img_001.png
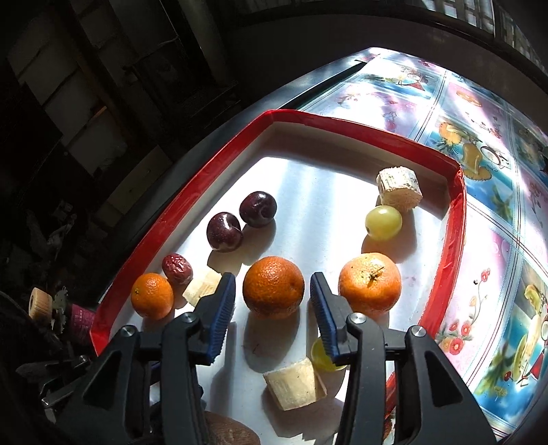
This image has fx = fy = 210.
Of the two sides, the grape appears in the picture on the right.
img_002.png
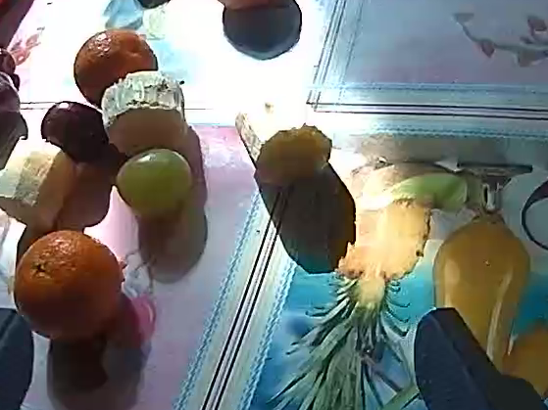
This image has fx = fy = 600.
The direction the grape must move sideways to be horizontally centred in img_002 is right.
